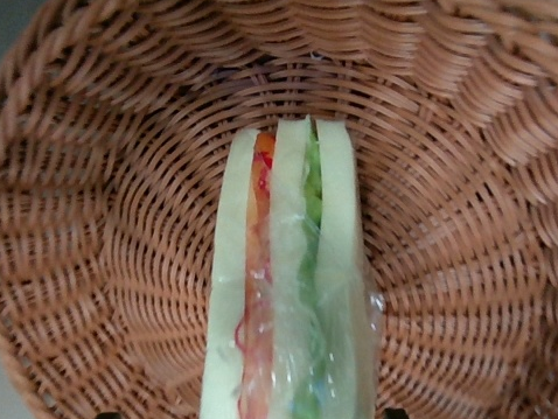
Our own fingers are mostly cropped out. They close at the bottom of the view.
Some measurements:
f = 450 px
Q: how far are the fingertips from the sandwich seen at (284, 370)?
approx 35 millimeters
